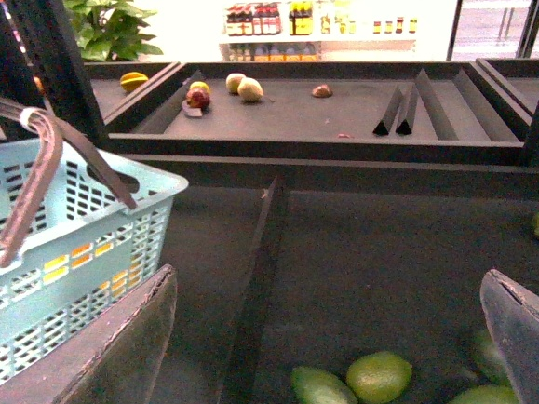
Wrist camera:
The basket appears at a camera distance of 14.8 inches.
The width across the lemon at (379, 375) works out to 2.4 inches.
For the lemon at (379, 375) versus the divider at (265, 235), closer to the camera is the lemon.
